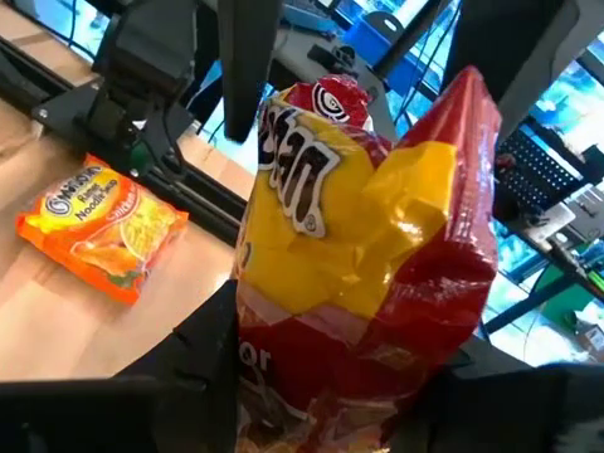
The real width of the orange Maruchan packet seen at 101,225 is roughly 10.3 centimetres.
